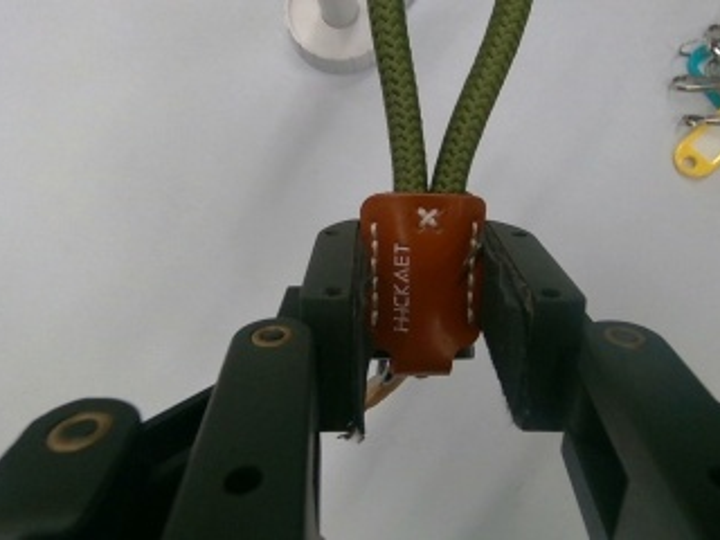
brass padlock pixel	Not found.
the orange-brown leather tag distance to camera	10.3 centimetres.
